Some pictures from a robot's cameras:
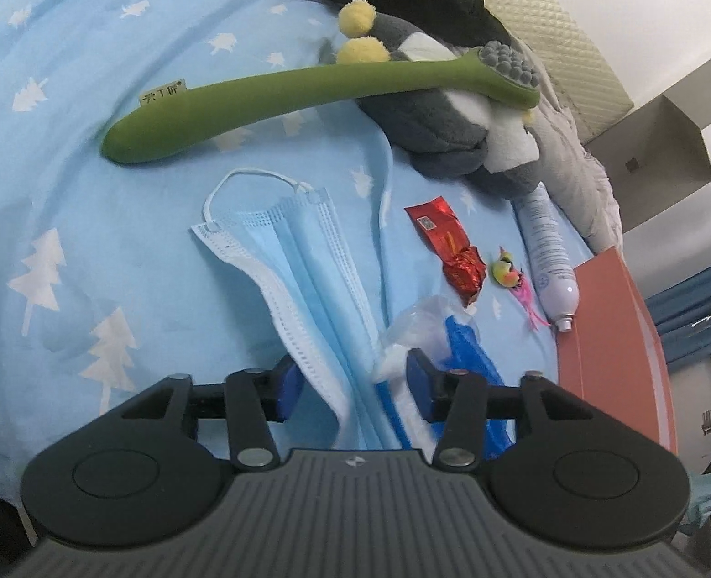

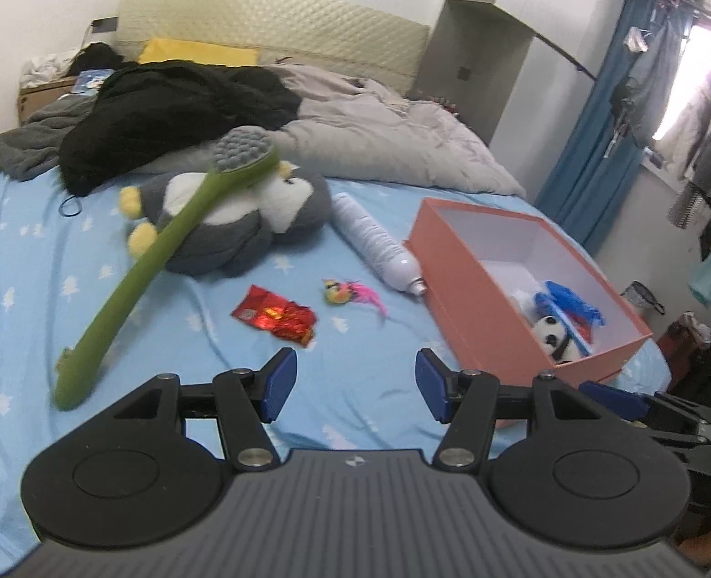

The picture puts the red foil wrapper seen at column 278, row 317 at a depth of 400 millimeters.
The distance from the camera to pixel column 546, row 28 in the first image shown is 1170 millimeters.
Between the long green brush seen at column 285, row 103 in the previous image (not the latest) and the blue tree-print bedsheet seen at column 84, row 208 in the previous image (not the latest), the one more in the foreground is the blue tree-print bedsheet.
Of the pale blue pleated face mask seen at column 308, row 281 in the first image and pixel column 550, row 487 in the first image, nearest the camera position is pixel column 550, row 487 in the first image.
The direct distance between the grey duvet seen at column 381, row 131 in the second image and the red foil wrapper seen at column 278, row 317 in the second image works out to 592 millimeters.
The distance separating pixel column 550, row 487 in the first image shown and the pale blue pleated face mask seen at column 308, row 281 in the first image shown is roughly 152 millimeters.
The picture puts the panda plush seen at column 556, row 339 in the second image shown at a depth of 434 millimeters.
